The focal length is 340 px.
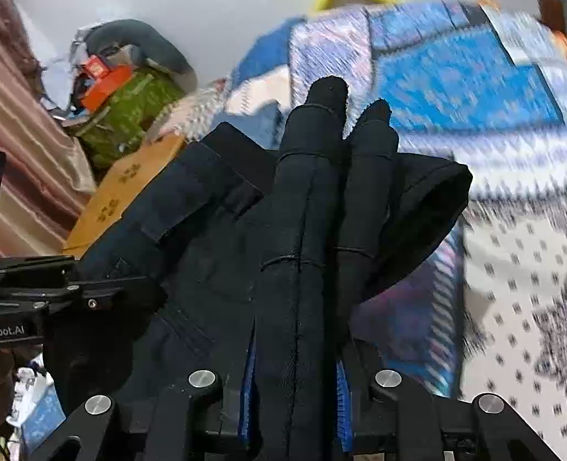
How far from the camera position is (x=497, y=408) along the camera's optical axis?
0.060 meters

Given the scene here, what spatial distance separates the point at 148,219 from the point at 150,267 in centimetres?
2.7

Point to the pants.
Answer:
(190, 241)

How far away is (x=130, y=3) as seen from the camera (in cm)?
133.7

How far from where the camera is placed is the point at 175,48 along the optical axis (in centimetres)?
148.4

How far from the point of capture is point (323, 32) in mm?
624

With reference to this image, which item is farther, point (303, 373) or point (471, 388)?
point (471, 388)

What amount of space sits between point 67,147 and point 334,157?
6.134 ft

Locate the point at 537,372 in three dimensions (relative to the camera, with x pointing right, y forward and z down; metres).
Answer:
(0.168, 0.163, 0.094)

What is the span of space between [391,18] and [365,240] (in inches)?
26.35

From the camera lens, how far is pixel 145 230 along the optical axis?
181 mm

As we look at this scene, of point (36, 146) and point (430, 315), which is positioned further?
point (36, 146)

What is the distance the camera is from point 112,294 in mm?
158

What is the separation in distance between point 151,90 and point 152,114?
0.450 feet

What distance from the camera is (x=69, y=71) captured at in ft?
4.931

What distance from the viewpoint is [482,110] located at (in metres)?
0.339

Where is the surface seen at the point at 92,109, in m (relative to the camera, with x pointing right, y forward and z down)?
(-0.911, 1.360, -0.578)

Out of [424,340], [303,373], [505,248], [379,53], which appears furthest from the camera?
[379,53]
